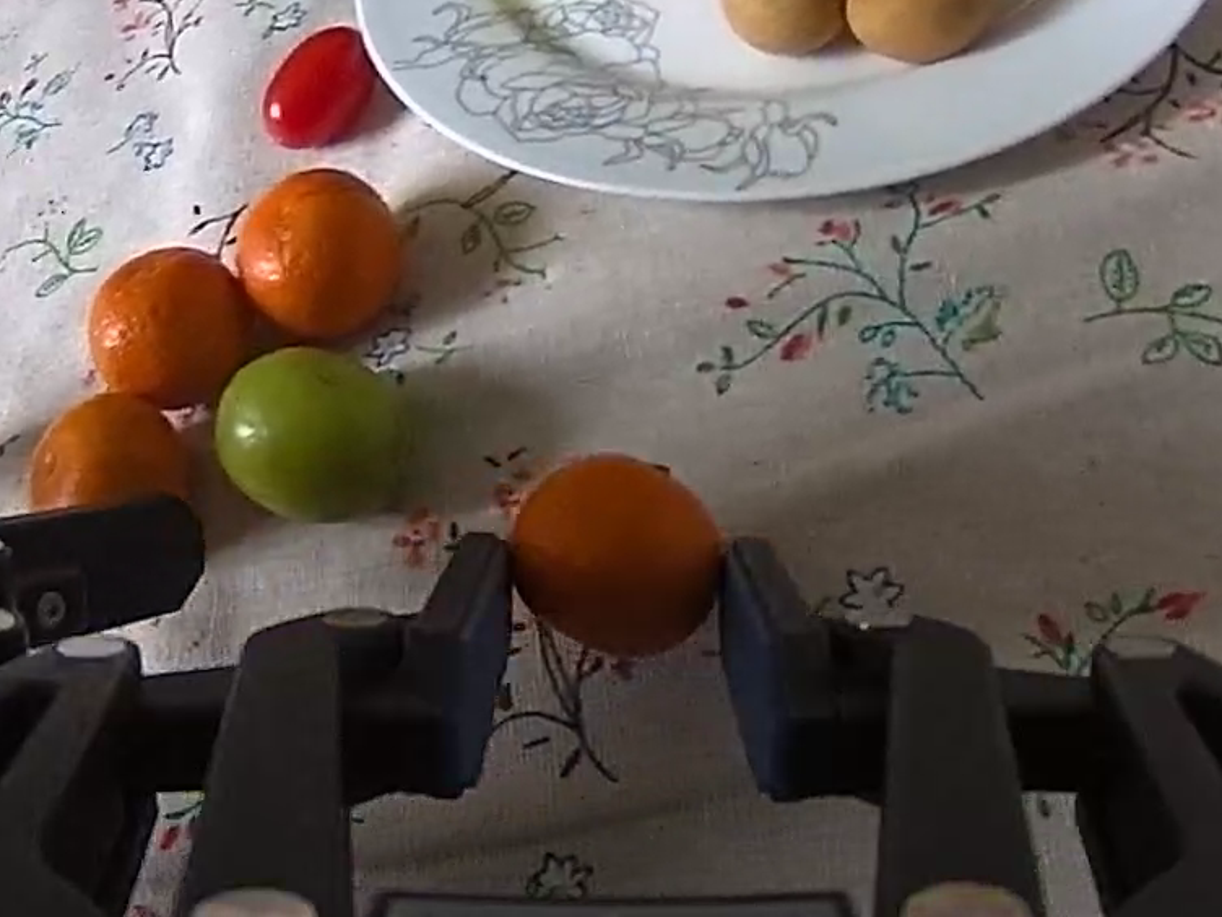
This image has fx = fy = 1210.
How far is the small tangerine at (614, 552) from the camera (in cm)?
14.8
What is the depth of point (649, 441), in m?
0.200
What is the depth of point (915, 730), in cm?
7.8
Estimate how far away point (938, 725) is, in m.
0.079
